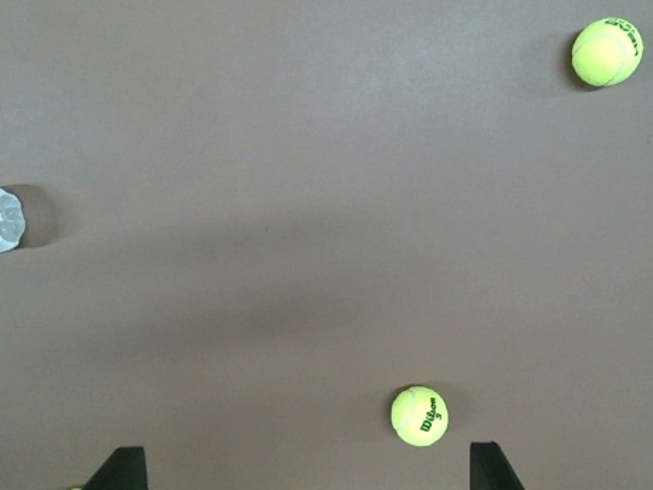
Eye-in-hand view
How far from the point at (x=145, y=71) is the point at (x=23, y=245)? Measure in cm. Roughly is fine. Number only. 26
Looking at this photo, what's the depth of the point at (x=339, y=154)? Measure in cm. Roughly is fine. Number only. 63
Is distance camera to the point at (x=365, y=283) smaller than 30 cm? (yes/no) no
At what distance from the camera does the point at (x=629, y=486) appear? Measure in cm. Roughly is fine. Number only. 69
